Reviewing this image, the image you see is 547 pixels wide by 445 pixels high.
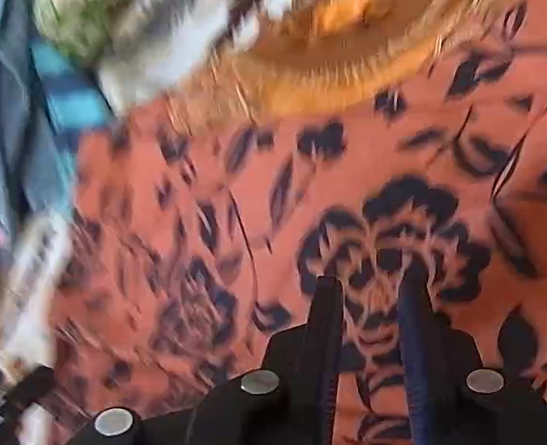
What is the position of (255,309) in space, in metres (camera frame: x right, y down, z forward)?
(-0.008, 0.034, 0.185)

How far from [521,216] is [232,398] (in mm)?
92

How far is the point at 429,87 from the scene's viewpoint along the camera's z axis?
158 millimetres

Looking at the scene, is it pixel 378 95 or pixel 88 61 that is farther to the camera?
pixel 88 61

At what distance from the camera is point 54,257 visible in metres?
0.477

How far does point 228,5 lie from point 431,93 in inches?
10.11

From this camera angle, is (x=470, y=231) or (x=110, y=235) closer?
(x=470, y=231)

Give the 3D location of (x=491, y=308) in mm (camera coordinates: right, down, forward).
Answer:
(58, 25, 120)

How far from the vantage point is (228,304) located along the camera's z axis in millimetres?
199

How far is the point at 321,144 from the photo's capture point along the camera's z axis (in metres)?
0.181

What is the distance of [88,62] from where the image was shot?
52.6 centimetres

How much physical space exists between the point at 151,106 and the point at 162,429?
0.901 feet

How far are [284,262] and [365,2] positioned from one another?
0.138 metres

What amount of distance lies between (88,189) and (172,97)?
0.099 metres

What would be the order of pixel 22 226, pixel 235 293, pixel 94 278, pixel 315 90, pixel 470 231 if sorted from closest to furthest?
1. pixel 470 231
2. pixel 235 293
3. pixel 315 90
4. pixel 94 278
5. pixel 22 226

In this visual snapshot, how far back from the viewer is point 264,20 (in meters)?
0.271

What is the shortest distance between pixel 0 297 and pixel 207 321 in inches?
21.93

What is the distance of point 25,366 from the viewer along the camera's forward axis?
44.2 centimetres

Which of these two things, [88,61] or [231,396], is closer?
[231,396]

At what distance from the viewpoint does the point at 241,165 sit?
214 millimetres

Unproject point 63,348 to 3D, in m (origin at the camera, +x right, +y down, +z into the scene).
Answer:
(-0.149, 0.090, 0.306)

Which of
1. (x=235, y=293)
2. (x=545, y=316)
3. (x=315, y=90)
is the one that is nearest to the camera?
(x=545, y=316)

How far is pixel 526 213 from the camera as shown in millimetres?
121
